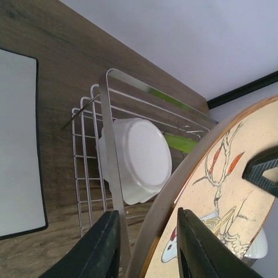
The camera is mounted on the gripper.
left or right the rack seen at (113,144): Left.
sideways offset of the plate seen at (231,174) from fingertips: Right 2 inches.
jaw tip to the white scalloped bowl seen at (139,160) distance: 9 inches.
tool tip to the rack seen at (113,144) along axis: 5 inches.
